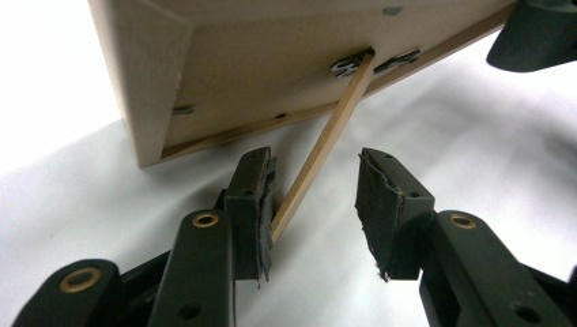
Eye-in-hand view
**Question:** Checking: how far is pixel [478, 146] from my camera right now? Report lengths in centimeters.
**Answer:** Pixel [478, 146] sits about 20.1 centimeters away.

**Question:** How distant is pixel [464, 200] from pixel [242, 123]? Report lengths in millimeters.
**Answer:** Estimated: 138 millimeters.

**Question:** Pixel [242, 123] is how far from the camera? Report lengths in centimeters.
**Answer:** Roughly 12.5 centimeters.

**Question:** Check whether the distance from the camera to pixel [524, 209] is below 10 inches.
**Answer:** Yes

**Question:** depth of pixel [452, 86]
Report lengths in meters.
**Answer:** About 0.230 meters from the camera.

